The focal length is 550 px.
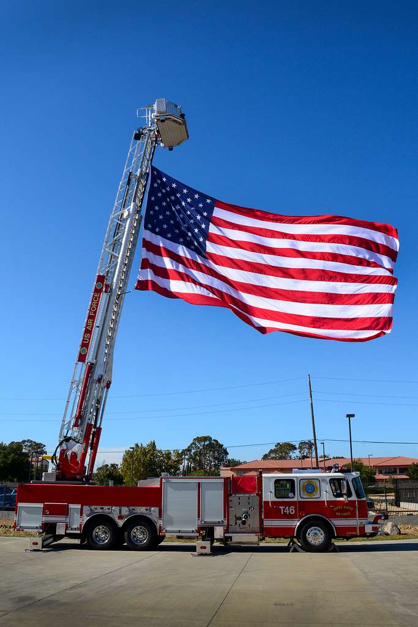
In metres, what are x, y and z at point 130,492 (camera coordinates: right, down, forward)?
(-2.26, 5.15, 15.88)

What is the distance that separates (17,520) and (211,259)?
9.45 metres

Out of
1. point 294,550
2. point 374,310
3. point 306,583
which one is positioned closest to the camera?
point 306,583

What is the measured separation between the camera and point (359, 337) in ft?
43.4

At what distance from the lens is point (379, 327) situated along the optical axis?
13250 mm

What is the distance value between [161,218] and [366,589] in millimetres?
10223

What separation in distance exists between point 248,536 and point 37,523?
6.14m

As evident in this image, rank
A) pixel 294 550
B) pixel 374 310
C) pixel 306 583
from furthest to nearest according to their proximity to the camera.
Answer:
pixel 294 550, pixel 374 310, pixel 306 583

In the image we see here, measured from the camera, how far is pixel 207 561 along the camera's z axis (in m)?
13.8

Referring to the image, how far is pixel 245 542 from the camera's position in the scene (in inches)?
611

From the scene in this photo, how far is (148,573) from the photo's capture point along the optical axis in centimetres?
1172

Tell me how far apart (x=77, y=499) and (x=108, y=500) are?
2.90 feet

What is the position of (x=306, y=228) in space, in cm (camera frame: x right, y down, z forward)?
(260, -225, 1463)

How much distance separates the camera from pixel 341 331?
13383 millimetres

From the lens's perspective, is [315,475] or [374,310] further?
[315,475]

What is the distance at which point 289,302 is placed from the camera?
14.1 m

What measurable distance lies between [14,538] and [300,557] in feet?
35.0

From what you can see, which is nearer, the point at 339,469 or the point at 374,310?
the point at 374,310

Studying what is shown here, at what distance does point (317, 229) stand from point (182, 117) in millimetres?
6174

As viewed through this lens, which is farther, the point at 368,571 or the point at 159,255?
the point at 159,255

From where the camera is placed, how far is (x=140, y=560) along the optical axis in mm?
13781

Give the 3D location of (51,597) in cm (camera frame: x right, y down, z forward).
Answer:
(-262, 472, 917)

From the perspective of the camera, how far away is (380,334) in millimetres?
13094
